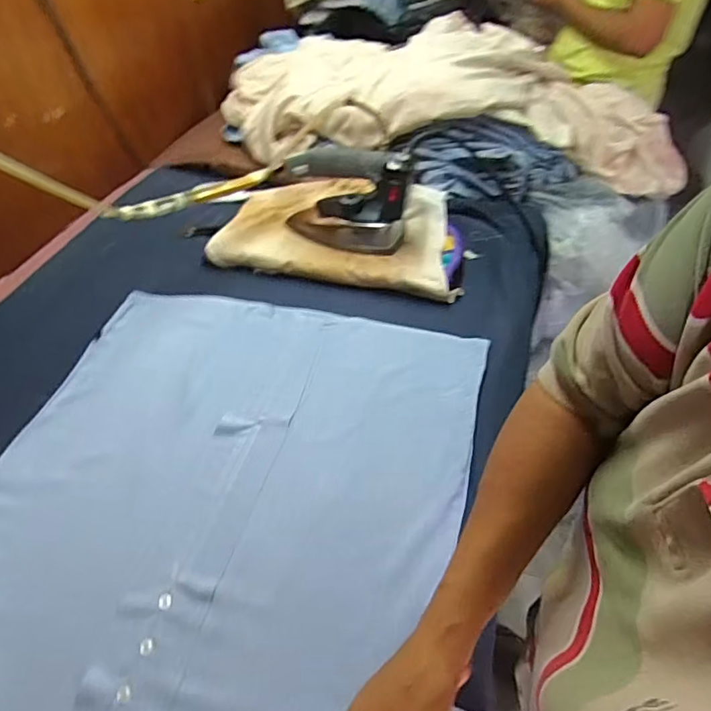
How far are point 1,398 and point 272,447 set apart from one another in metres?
0.456

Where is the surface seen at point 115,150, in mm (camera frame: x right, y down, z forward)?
(-468, -399, 1019)

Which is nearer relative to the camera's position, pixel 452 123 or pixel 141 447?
pixel 141 447

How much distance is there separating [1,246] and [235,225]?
401mm

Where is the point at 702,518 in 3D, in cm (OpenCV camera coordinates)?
(15.6, 7.3, 23.7)

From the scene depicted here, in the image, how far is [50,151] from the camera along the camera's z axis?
0.887m

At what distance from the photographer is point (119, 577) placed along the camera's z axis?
481mm

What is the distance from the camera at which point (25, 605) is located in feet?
1.520

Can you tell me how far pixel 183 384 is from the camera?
2.136ft

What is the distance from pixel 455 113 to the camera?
879 millimetres

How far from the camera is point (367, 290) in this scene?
2.531 feet

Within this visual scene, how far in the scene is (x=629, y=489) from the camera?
0.309 meters

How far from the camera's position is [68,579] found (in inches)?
18.94

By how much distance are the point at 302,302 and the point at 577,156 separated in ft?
1.895

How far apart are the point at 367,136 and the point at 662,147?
54.1 cm

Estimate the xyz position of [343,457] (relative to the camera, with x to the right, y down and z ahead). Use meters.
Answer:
(-0.013, 0.113, 0.575)

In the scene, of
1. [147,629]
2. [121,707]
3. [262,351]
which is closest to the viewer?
[121,707]

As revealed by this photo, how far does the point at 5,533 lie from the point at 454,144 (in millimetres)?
844

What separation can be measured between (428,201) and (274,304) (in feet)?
1.048

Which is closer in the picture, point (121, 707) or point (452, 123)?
point (121, 707)

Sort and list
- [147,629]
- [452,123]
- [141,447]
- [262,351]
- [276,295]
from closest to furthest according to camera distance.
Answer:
[147,629] → [141,447] → [262,351] → [276,295] → [452,123]

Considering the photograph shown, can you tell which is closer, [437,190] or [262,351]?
[262,351]

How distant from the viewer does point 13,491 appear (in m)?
0.551
